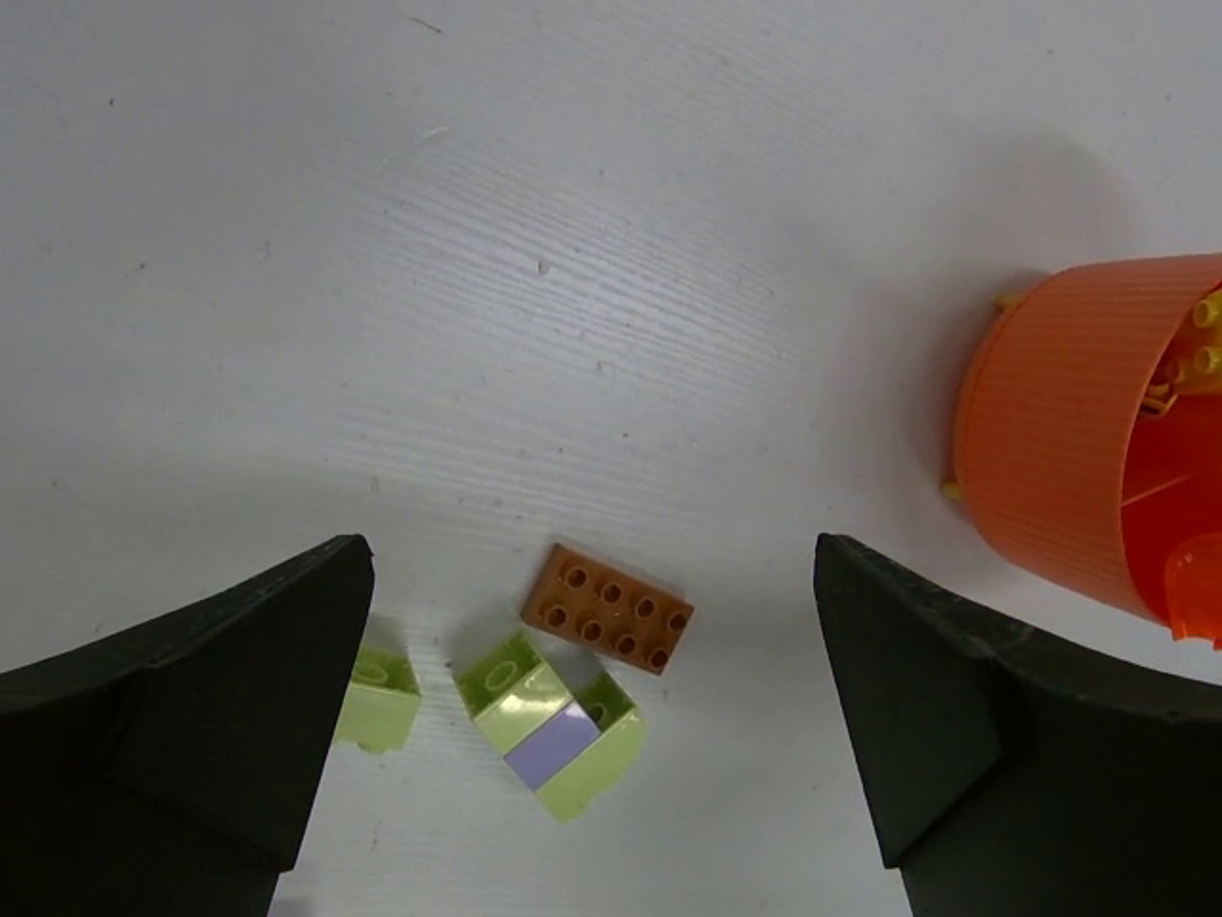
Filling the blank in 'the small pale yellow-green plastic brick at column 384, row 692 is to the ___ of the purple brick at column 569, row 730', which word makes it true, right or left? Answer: left
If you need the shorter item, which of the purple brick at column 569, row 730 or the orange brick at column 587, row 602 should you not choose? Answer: the orange brick
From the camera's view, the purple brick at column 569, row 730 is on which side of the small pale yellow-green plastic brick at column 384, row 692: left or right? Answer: right
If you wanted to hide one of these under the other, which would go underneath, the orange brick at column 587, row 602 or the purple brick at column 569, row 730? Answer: the purple brick
